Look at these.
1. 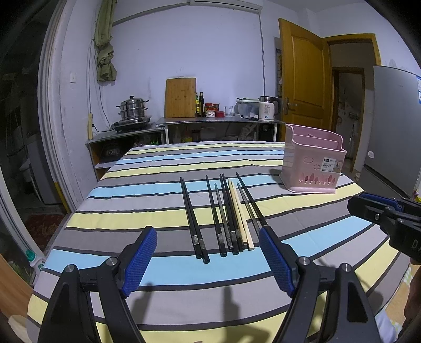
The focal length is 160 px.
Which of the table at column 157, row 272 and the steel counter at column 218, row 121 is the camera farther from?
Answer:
the steel counter
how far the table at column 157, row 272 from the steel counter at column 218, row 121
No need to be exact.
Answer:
approximately 1.3 metres
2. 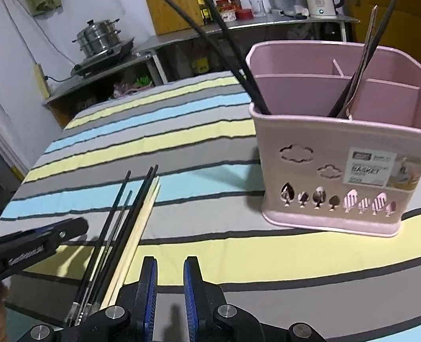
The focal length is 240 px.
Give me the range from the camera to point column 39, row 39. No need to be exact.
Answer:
approximately 1.1 metres
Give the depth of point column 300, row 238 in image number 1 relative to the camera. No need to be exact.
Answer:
approximately 0.2 metres
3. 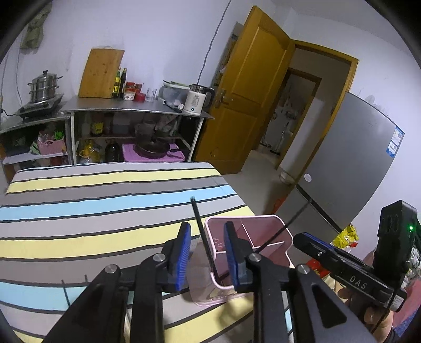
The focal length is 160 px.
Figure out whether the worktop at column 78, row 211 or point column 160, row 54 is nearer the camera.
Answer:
the worktop at column 78, row 211
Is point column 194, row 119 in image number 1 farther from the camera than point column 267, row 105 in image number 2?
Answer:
yes
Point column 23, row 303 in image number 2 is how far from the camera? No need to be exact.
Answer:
approximately 0.2 metres
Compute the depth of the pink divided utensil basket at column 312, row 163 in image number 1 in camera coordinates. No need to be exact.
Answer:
approximately 0.3 metres
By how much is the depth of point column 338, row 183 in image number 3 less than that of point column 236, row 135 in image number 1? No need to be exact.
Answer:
0.9 metres
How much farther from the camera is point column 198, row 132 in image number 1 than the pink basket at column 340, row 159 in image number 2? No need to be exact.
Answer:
1.5 metres
